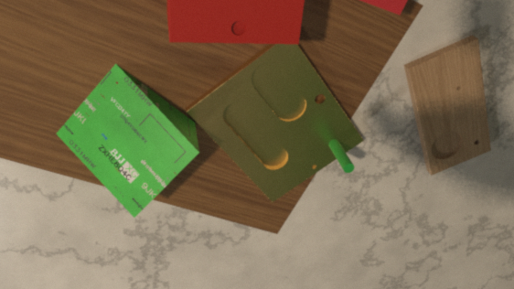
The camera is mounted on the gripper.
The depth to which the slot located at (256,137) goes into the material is 0.7 cm.
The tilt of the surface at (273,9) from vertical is 90 deg.
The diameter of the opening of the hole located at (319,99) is 1.1 cm.
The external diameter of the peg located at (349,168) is 1.1 cm.
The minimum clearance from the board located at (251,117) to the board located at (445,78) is 6.3 cm.
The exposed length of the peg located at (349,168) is 4.8 cm.
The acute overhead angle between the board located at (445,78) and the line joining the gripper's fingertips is 67 deg.
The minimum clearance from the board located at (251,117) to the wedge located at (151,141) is 0.4 cm.
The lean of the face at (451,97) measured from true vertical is 90 deg.
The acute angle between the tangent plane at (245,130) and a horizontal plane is 0 deg.
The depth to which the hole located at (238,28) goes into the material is 0.3 cm.
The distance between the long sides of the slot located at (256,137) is 2.9 cm.
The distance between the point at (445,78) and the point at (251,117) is 20.4 cm.
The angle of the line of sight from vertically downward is 33 deg.
